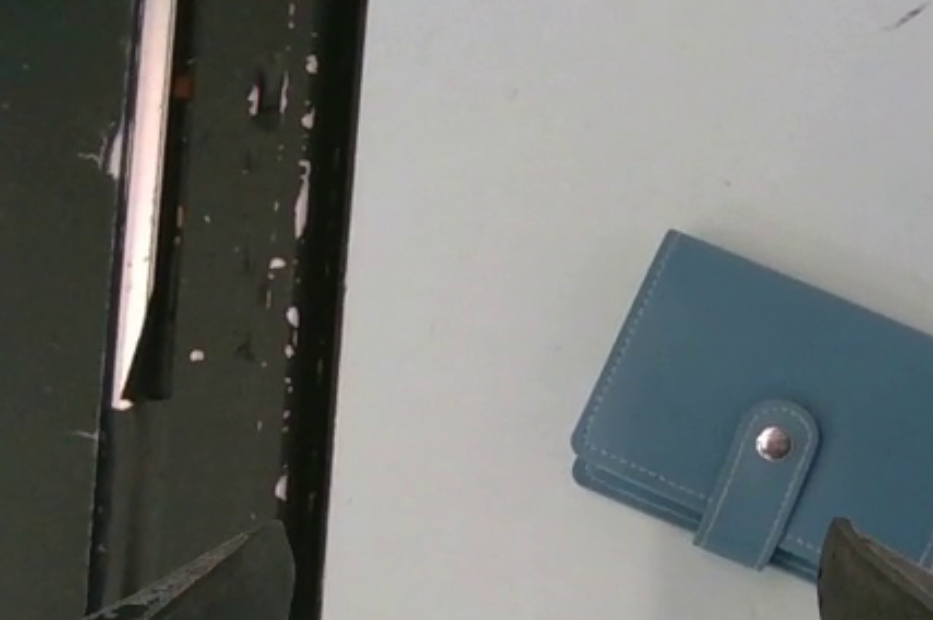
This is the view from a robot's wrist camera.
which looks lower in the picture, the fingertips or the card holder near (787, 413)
the fingertips
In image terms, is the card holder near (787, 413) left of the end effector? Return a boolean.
false
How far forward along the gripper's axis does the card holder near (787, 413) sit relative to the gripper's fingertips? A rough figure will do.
9 centimeters
